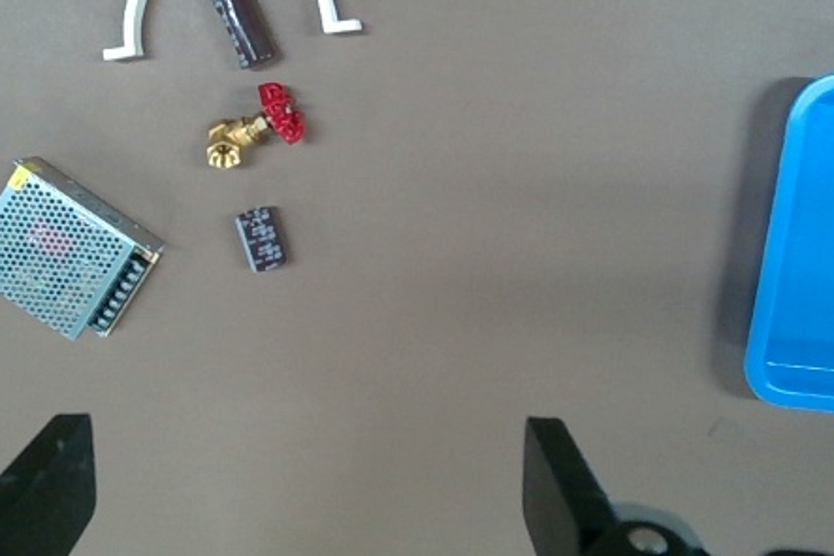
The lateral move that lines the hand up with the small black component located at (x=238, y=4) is 7.8cm left.
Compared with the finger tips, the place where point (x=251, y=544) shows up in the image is lower.
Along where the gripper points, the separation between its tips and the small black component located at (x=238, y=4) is 40.2cm.
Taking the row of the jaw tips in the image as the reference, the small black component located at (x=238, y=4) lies above it.
